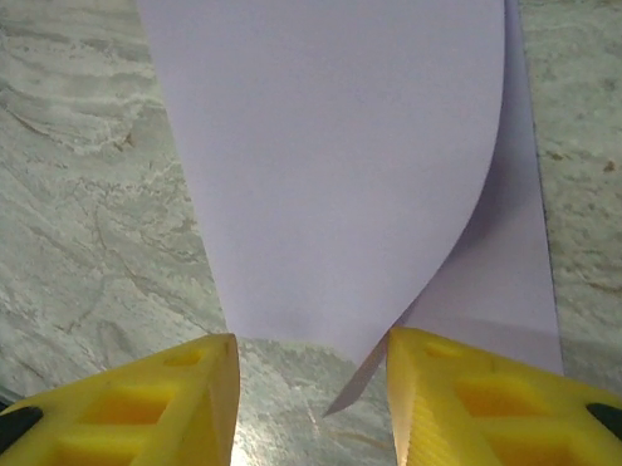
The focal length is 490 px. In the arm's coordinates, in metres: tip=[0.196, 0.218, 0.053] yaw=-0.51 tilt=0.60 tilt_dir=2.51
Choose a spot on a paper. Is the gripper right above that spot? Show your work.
Paper: pixel (322, 4)
Spot straight below the gripper: (400, 260)
Error right in the image ≈ -0.022 m
Error up in the image ≈ 0.061 m
Image right, in the arm's axes = (cos(yaw), sin(yaw)) = (cos(-0.51), sin(-0.51)) = (0.873, -0.488)
Image up, in the arm's axes = (-sin(yaw), cos(yaw)) = (0.488, 0.873)
Move = error right × image right + error up × image up = -0.022 × (0.873, -0.488) + 0.061 × (0.488, 0.873) = (0.011, 0.064) m
Target = tip + move = (0.196, 0.218) + (0.011, 0.064) = (0.207, 0.282) m
Distance to move = √(0.011² + 0.064²) = 0.065 m
Lined up (within 0.02 m)? 0.065 ≥ 0.02, so no
